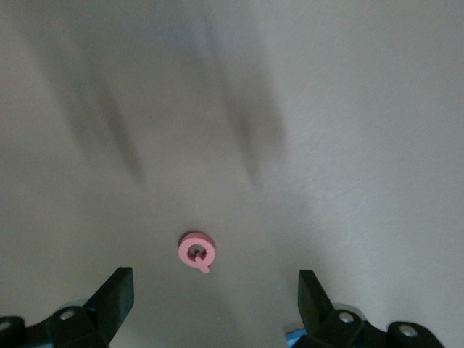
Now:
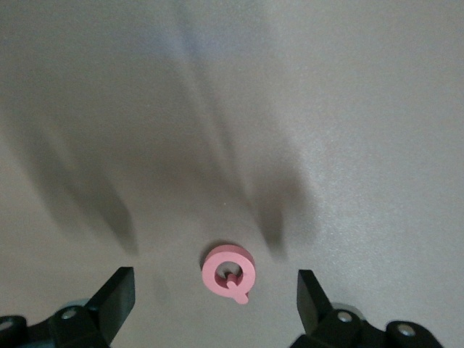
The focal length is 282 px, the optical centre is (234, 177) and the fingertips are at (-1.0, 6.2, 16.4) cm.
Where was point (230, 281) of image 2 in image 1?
[198, 257]
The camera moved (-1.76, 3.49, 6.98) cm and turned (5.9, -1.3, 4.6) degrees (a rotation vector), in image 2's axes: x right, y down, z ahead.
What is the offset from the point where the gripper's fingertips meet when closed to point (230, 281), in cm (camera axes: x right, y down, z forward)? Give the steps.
Same point in image 1: (198, 257)
Lens distortion: small
Without the rotation = (198, 257) rotated by (-5.9, 1.3, -4.6) degrees = (211, 292)
Disparity in x = 211 - 230 = -19 px
Pixels from centre = 211 - 234 = -23 px
Depth = (focal length × move right - pixels from centre × move ahead) / disparity = (282 × (-1.76) - (-23) × 6.98) / (-19) = (-496.32 - (-160.54)) / (-19) = -335.78 / (-19) = 17.7 cm
Right of the camera = (x - centre x) × depth / focal length = (230 - 234) × 17.7 / 282 = -0.3 cm
Down from the camera = (y - centre y) × depth / focal length = (281 - 177) × 17.7 / 282 = 6.5 cm
From the fingertips = (right, down, depth) - fingertips = (-0.3, 6.5, 17.7) - (-1.0, 6.2, 16.4) = (0.7, 0.3, 1.3) cm
Between the fingers? maybe
